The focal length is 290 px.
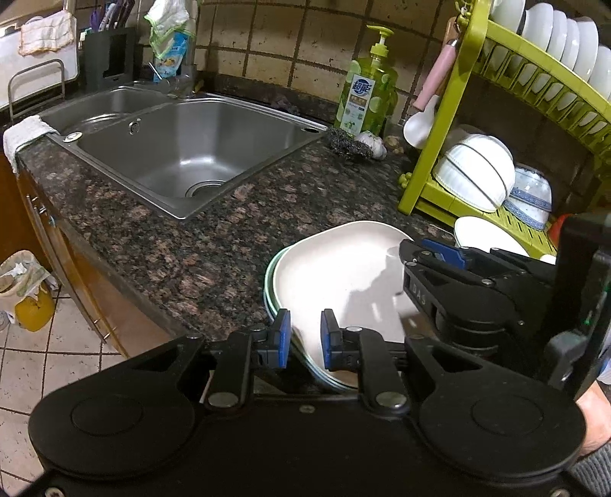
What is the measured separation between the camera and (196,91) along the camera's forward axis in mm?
681

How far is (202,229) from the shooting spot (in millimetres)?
287

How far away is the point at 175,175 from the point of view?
0.699m

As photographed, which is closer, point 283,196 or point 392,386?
point 392,386

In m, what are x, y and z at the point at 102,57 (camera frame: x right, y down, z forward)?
(-0.698, -0.648, 0.604)

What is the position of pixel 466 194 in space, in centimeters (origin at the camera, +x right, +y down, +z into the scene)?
(21.8, -7.5, 34.8)

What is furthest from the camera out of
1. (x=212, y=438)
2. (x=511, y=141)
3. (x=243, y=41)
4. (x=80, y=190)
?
(x=243, y=41)

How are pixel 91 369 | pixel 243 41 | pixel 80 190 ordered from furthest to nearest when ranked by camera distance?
pixel 91 369, pixel 243 41, pixel 80 190

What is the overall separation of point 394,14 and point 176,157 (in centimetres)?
66.4

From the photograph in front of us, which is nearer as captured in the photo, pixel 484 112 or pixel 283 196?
pixel 283 196

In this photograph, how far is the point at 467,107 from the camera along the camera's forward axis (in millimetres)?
496

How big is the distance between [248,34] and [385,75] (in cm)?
42.1

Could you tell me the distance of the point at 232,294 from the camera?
0.237 meters

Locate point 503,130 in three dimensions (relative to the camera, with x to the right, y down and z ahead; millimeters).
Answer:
(428, -262, 481)

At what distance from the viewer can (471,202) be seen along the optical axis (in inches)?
13.68

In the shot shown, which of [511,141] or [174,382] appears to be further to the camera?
[511,141]

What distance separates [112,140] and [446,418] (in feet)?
2.302

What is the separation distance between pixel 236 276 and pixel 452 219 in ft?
1.018

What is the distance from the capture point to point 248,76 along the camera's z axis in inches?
26.79

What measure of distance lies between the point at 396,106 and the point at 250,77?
407 mm

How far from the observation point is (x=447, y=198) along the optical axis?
361mm

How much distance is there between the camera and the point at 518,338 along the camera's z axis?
10.1 centimetres
